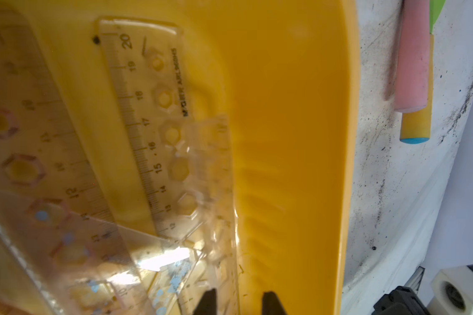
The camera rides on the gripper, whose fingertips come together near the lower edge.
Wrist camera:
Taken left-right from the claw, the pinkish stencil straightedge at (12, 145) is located 7.3 cm to the left.
